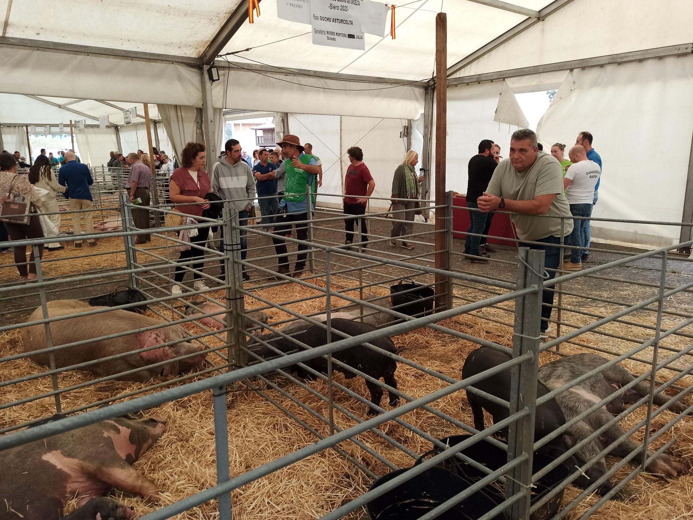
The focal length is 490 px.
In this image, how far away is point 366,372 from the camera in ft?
11.1

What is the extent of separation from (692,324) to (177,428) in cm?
466

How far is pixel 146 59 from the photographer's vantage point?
7.49 metres

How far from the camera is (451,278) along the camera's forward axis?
5223 mm

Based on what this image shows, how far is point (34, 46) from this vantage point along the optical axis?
6637 mm

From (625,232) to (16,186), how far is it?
9958 mm

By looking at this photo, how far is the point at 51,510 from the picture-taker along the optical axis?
234 cm

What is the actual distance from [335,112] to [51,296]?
20.1 ft

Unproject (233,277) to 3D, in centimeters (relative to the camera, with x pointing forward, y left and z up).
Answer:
(375, 87, -13)

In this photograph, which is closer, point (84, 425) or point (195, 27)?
point (84, 425)

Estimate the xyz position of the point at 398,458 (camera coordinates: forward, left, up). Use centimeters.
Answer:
(289, -31, -118)

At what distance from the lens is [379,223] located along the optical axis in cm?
1219

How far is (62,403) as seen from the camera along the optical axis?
3.60 meters

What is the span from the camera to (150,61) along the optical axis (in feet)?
24.7

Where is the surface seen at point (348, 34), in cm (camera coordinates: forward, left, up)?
(612, -2, 283)

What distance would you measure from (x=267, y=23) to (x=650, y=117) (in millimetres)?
6578

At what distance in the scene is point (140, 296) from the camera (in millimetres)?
5141

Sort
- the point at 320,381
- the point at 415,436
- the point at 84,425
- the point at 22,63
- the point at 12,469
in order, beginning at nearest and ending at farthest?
the point at 84,425, the point at 12,469, the point at 415,436, the point at 320,381, the point at 22,63

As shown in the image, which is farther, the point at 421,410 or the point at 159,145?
the point at 159,145

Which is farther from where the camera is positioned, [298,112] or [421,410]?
[298,112]

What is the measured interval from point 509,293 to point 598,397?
74.9 inches

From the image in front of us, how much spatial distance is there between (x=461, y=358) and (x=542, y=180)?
1.67m

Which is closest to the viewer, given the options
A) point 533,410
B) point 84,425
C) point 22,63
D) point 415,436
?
point 84,425
